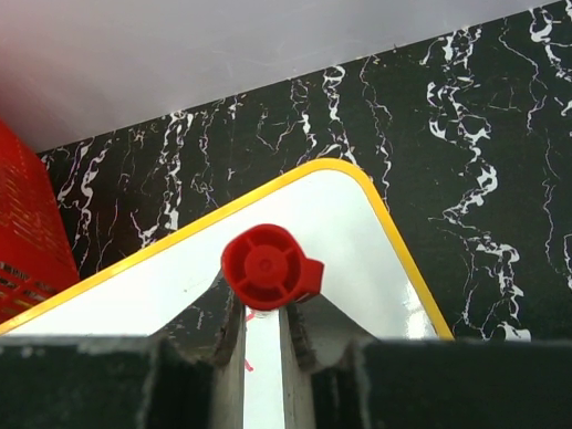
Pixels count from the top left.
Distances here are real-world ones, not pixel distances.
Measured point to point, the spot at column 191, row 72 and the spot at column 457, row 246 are 37 cm apart.
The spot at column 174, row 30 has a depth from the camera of 49 cm.
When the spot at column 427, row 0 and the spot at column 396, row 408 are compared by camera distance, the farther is the spot at column 427, row 0.
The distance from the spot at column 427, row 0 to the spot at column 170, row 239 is 40 cm.
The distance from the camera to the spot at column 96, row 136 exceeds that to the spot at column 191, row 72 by 9 cm.
